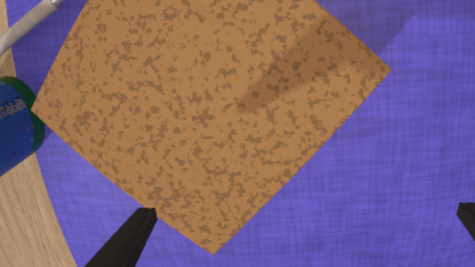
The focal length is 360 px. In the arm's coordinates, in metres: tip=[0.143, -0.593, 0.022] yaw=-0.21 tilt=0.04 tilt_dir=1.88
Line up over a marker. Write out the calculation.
Marker: pixel (18, 31)
Spot straight below the gripper: (305, 151)
Error right in the image: about -0.195 m
Error up in the image: about 0.058 m
Image right, in the arm's axes = (cos(yaw), sin(yaw)) = (cos(-0.21), sin(-0.21)) = (0.978, -0.208)
Image up, in the arm's axes = (-sin(yaw), cos(yaw)) = (0.208, 0.978)
Move = error right * image right + error up * image up = -0.195 * (0.978, -0.208) + 0.058 * (0.208, 0.978) = (-0.179, 0.097) m
Goal = tip + move = (0.143, -0.593) + (-0.179, 0.097) = (-0.036, -0.496) m
Length of the move = sqrt((-0.179)^2 + 0.097^2) = 0.204 m
Lined up before the move (within 0.02 m)? 0.204 >= 0.02, so no
